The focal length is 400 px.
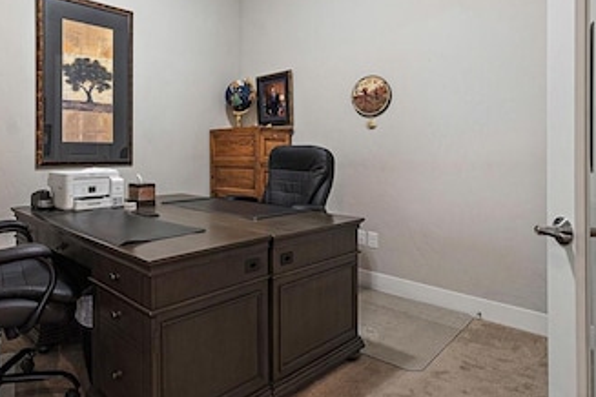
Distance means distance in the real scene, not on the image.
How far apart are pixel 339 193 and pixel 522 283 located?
138 cm

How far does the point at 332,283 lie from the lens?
2.19 m

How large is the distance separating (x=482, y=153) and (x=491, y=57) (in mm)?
648

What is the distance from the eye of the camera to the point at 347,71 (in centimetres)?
352

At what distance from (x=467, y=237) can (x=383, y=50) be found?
154cm

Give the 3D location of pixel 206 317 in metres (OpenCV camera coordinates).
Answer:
(-0.38, 0.45, 1.54)

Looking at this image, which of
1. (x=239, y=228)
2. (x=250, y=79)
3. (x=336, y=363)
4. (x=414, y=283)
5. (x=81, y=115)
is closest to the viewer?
(x=239, y=228)

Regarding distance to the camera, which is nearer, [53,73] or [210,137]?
[53,73]

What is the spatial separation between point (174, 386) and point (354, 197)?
246cm

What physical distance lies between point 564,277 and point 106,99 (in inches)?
118

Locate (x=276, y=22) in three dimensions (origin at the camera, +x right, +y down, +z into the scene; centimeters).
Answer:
(-27, -177, 386)

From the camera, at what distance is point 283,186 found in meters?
2.93

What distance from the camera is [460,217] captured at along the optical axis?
3210 mm

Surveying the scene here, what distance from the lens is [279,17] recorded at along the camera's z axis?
383 cm

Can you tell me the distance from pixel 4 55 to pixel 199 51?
181cm

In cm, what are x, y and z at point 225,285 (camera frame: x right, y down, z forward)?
(-32, 33, 160)

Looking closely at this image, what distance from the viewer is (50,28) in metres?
2.51

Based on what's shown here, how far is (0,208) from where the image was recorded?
2418 mm

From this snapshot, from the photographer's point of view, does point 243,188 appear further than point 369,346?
Yes

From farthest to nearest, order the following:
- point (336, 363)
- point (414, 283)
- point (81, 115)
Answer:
1. point (414, 283)
2. point (81, 115)
3. point (336, 363)

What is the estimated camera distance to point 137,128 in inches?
128

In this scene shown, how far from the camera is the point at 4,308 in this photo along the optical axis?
136 cm

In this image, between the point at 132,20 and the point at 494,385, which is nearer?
the point at 494,385
